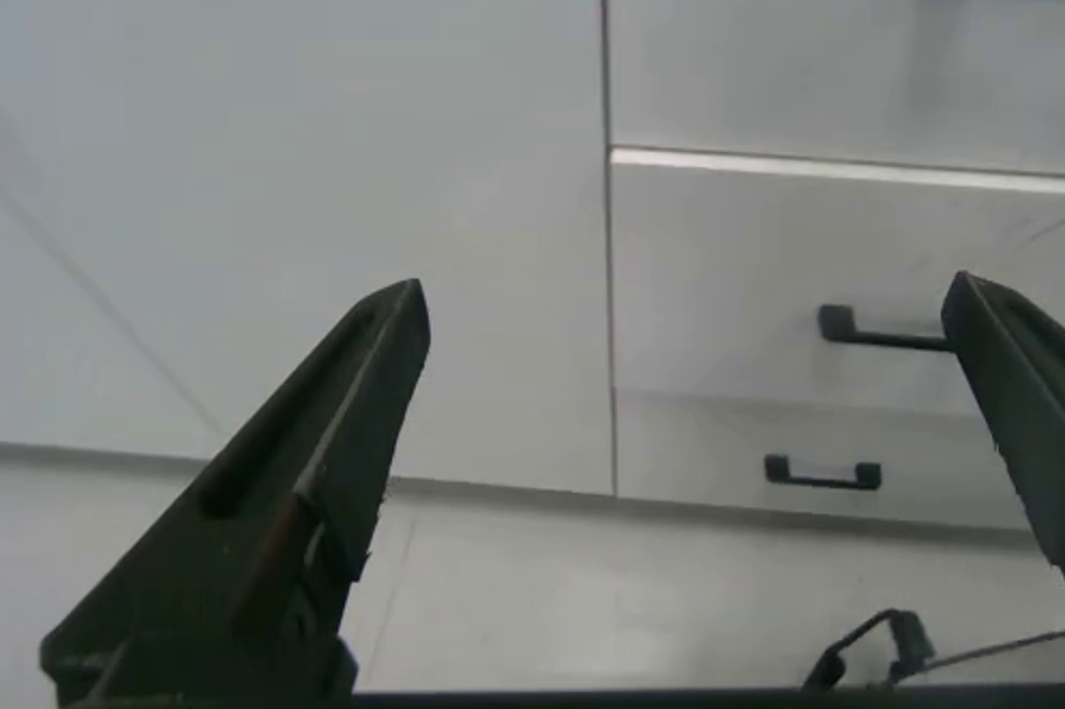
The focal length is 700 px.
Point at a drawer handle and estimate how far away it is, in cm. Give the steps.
Location: (800, 474)
Edges: (765, 468), (882, 479)
Span in the image = √((882 − 765)² + (479 − 468)²) = 118 px
True span ≈ 10.5 cm
Depth = focal length × true span / span in the image = 700 × 10.5 / 118 = 62.3 cm
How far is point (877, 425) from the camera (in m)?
0.58
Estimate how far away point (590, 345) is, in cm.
51.6
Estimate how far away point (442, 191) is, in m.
0.41
